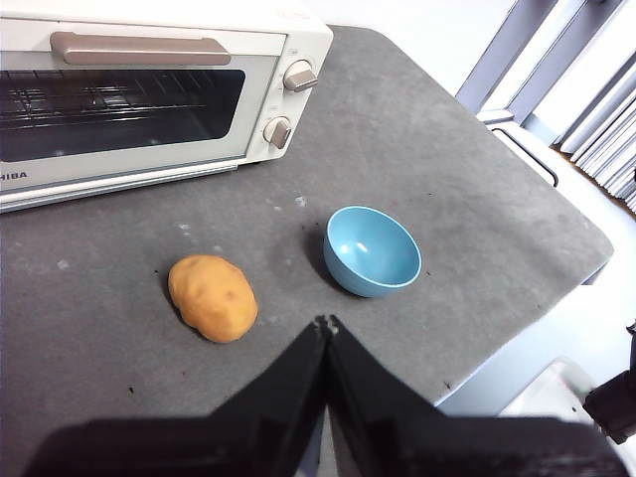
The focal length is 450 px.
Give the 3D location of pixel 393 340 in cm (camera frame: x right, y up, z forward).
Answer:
(7.6, -11.4, 50.9)

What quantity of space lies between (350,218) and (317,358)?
0.458 m

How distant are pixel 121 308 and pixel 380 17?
1050 mm

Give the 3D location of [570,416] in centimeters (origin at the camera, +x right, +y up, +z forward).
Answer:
(32.1, -23.3, 59.3)

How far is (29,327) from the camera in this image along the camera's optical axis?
1.207 ft

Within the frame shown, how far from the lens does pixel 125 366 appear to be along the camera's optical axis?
0.377m

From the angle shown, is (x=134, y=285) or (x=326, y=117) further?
(x=326, y=117)

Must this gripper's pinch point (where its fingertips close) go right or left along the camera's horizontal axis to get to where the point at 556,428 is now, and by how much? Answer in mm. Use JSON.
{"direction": "right", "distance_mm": 27}

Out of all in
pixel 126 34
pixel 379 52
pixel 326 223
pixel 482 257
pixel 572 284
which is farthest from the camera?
pixel 379 52

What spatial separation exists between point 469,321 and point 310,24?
398 millimetres

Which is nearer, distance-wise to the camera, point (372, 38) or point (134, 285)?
point (134, 285)

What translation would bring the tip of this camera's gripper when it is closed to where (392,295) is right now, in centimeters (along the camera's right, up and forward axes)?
(8.2, -4.0, 43.5)

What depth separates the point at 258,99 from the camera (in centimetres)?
49.8

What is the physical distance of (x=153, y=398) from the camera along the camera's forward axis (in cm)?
36.9

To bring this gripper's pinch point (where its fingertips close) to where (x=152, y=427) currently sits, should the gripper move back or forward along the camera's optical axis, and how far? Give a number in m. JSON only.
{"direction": "back", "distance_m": 0.067}

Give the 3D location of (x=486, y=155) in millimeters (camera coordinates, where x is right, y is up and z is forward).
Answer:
(332, 173, 932)

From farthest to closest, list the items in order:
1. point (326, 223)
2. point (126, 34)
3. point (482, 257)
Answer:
point (482, 257)
point (326, 223)
point (126, 34)

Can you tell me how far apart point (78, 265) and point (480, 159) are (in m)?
0.750

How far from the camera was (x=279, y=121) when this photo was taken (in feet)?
1.768

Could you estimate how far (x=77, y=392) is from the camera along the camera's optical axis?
350 mm

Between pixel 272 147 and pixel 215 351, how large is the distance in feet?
0.901

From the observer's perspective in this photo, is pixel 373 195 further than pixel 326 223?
Yes

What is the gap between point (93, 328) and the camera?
38.8 cm

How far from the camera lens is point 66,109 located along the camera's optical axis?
14.84 inches

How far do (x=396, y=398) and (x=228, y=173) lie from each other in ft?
1.750

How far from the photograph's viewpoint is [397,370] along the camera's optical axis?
48.2cm

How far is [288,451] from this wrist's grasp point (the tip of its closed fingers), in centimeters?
4.9
